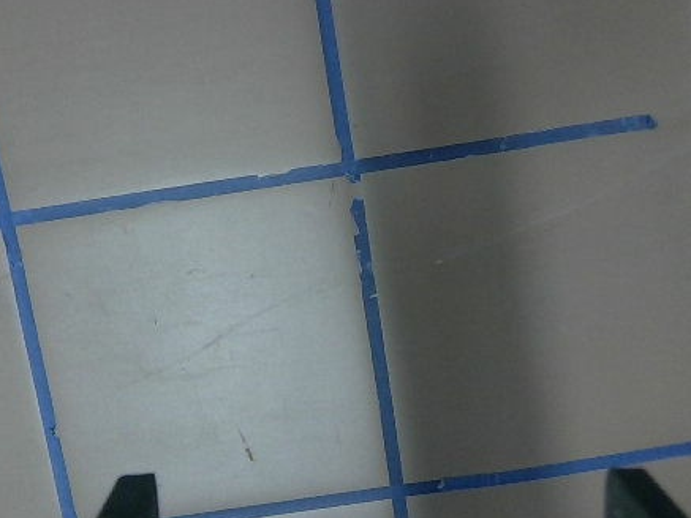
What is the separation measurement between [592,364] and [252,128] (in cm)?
28.9

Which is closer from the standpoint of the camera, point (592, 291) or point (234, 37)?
point (234, 37)

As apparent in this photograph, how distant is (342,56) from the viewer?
48.0 centimetres

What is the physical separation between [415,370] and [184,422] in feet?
0.555

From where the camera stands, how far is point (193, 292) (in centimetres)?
51.0

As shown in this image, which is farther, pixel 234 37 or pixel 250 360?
pixel 250 360

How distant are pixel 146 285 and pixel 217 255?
0.054 meters

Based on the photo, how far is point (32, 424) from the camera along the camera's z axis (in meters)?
0.526

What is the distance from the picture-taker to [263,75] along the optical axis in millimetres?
481

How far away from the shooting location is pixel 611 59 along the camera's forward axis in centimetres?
48.4

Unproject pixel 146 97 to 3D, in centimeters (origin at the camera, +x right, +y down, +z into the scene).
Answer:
(-13.3, -10.8, 48.2)

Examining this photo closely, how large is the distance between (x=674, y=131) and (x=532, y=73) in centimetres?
10.4

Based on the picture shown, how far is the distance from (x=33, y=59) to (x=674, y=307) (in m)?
0.468

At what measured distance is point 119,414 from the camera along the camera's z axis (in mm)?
526

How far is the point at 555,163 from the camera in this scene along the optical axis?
1.631 ft

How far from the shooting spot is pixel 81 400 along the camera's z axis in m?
0.523

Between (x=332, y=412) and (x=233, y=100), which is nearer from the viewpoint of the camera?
(x=233, y=100)

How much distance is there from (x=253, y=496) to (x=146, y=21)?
1.126ft

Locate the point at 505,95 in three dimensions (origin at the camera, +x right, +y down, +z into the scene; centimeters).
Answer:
(10.6, -10.9, 48.7)

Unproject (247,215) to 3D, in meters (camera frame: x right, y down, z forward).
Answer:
(-0.067, -0.030, 0.500)

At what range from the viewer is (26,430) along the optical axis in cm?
52.7
